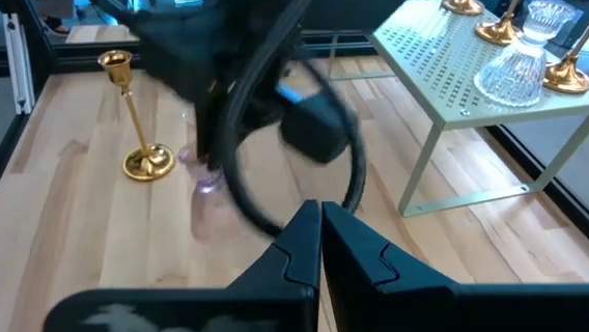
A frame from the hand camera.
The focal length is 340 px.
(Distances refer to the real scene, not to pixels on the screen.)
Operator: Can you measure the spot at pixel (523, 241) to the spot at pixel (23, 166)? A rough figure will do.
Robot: My estimate is 654 mm.
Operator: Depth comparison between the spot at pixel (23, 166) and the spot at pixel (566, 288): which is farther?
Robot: The spot at pixel (23, 166) is farther.
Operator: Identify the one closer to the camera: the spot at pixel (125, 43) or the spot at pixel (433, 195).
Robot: The spot at pixel (433, 195) is closest.
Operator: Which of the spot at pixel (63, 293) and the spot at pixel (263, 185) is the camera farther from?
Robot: The farther one is the spot at pixel (263, 185).
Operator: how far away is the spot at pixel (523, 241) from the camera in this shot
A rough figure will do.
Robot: 422 mm or so.
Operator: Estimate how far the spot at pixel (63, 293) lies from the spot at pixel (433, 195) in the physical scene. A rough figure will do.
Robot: The distance is about 450 mm.
